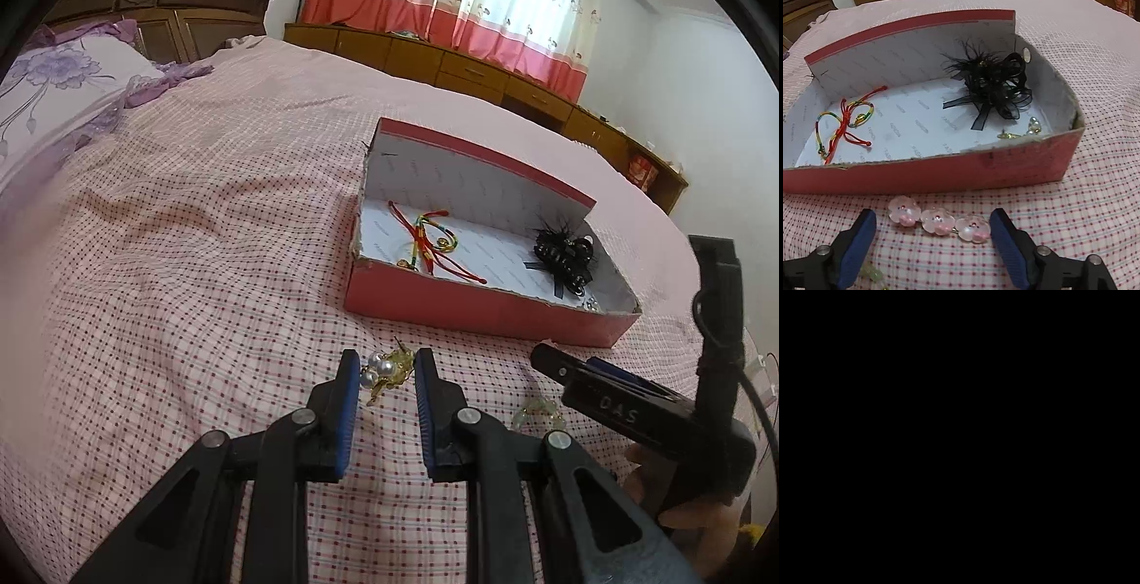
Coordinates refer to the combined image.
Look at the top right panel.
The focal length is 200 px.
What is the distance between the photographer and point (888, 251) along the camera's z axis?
4.09 inches

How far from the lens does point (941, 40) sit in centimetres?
20.0

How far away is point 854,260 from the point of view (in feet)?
0.220

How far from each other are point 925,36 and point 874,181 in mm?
169

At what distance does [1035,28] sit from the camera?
1.051 ft

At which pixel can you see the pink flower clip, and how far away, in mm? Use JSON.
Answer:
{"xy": [938, 221], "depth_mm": 114}

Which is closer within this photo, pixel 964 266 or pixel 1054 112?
pixel 964 266

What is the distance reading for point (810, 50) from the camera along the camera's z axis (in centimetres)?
49.4

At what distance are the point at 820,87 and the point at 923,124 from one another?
181mm

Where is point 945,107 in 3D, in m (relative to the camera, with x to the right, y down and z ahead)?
(-0.016, -0.038, 0.196)

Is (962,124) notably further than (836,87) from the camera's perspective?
No

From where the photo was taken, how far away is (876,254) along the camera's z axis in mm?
102

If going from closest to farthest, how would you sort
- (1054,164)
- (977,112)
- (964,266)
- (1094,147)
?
(964,266)
(1054,164)
(1094,147)
(977,112)

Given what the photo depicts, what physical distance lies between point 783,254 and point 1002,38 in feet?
1.014

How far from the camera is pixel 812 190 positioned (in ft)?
0.415

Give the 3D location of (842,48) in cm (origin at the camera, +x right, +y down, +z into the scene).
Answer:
(-14.0, -12.5, 18.9)

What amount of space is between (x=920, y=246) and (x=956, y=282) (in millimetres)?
31

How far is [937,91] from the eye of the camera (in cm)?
22.0
